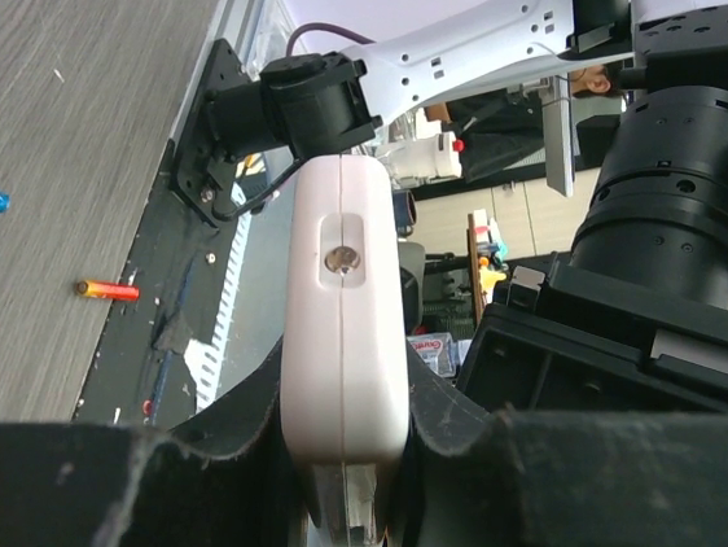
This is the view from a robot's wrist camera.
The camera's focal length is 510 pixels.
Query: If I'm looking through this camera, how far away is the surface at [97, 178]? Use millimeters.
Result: 334mm.
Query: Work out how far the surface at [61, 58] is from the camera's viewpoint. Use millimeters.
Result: 319mm.
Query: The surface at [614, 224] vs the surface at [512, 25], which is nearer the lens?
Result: The surface at [614, 224].
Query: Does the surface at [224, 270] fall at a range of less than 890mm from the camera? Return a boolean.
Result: True
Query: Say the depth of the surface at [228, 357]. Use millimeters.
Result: 453mm.
